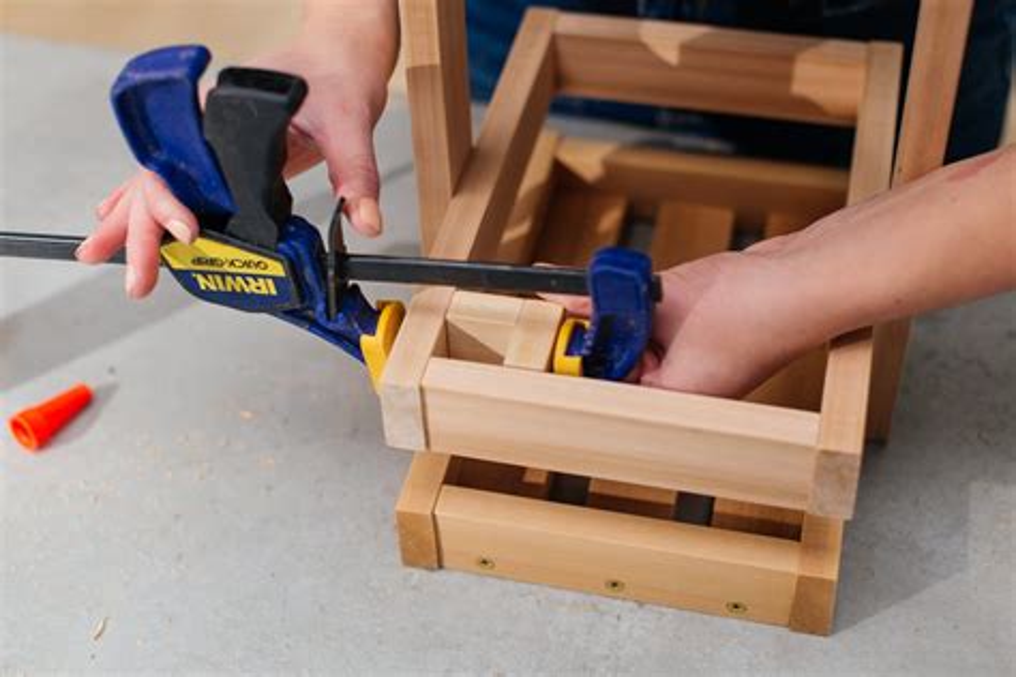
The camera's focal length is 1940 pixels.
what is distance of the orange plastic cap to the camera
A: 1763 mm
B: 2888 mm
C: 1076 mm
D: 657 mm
C

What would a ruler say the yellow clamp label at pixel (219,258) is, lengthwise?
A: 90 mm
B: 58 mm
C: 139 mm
B

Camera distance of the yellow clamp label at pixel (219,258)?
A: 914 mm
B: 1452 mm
A

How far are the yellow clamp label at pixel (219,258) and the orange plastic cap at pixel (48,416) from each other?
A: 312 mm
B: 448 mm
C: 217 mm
C

